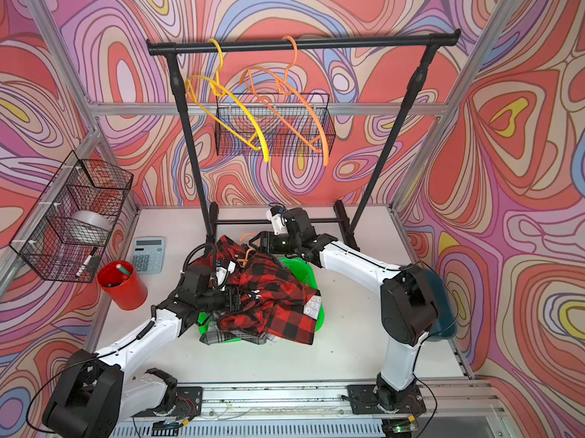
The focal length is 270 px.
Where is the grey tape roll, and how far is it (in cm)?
(93, 227), 71.4 cm
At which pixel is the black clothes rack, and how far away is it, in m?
(428, 43), 0.584 m
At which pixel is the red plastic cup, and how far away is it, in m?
(118, 278), 0.846 m
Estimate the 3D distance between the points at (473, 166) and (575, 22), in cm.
34.7
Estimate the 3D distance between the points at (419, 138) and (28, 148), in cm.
124.3
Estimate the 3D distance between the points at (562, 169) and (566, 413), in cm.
52.6
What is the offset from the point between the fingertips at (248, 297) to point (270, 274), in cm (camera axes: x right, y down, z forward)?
6.8, -6.9, 0.5
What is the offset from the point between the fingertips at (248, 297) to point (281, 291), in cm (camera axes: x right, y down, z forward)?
9.6, -2.7, -4.0
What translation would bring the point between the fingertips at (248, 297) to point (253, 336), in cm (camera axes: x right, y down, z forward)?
1.5, 8.5, -8.5
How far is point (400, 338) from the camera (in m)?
0.517
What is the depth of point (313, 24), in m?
0.767
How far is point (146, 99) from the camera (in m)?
0.906
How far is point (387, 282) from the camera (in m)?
0.514
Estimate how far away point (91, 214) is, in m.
0.762
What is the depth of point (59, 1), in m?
0.705
